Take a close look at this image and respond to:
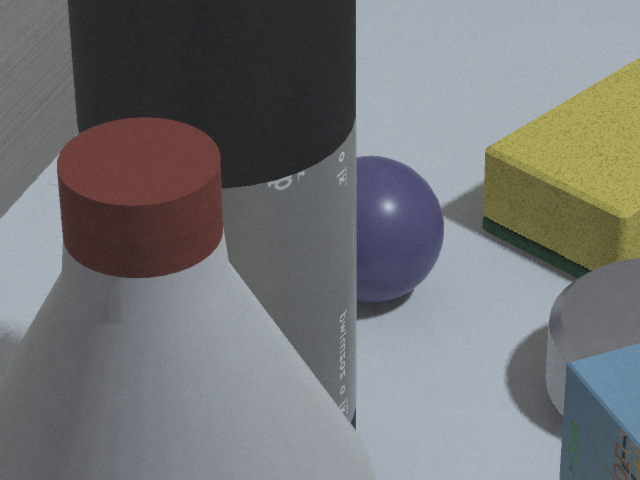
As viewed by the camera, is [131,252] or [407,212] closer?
[131,252]

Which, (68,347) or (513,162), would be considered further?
(513,162)

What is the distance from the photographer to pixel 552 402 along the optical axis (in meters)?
0.86

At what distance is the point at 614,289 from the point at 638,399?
16.7 cm

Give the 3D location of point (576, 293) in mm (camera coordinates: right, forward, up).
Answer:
(94, 870, -20)

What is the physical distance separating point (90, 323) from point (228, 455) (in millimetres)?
36

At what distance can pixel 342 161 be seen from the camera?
0.73 m

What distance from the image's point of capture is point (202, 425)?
44.0 cm

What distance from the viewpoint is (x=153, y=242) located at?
42.7 centimetres

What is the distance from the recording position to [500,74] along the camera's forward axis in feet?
3.51

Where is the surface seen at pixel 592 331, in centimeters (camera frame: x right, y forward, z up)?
(9.8, 85.1, -3.3)

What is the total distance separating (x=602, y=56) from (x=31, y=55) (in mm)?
320

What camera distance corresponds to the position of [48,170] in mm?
1007

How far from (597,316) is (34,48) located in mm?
473

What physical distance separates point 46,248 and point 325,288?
0.775 ft

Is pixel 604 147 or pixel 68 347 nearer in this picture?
pixel 68 347

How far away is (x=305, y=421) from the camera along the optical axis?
45.8cm

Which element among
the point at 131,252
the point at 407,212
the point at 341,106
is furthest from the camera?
the point at 407,212

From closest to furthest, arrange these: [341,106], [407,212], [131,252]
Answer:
[131,252] → [341,106] → [407,212]

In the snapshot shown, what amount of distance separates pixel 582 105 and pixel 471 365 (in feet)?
0.45

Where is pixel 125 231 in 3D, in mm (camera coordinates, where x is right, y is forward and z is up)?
(-35, 425, 2)

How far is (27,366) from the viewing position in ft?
1.48

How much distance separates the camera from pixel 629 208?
2.975ft
